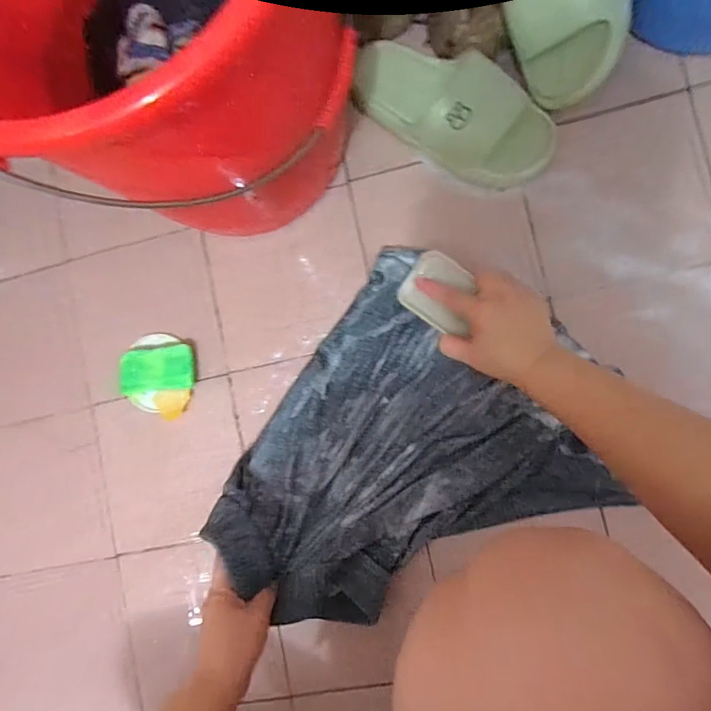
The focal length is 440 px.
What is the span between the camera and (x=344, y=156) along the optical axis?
21.76 inches

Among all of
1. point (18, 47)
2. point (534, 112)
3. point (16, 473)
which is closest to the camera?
point (18, 47)

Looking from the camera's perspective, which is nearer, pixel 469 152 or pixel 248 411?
pixel 469 152

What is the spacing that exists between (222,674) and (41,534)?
0.39 metres

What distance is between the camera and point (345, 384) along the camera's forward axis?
53.6cm

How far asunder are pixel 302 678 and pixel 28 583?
39.2 cm

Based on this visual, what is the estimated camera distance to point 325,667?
1.759ft

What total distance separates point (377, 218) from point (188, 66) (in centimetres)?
33.1

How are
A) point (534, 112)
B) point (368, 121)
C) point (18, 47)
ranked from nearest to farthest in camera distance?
point (18, 47) → point (534, 112) → point (368, 121)

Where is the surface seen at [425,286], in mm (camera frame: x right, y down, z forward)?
(74, -74, 472)

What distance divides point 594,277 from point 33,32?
62.2cm

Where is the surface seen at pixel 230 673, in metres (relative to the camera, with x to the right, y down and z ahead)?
(-0.102, 0.258, 0.359)

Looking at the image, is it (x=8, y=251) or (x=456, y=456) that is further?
(x=8, y=251)

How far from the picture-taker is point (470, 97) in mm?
482

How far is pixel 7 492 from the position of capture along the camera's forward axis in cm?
60.5

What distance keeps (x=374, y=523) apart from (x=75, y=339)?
46.9 centimetres

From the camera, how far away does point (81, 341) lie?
1.986 ft

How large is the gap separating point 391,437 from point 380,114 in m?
0.39

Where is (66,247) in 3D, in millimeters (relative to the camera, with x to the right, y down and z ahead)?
(-396, -148, 605)

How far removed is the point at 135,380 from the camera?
0.56 meters

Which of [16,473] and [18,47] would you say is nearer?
[18,47]

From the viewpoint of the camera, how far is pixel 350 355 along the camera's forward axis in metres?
0.54

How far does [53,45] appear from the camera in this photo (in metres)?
0.43
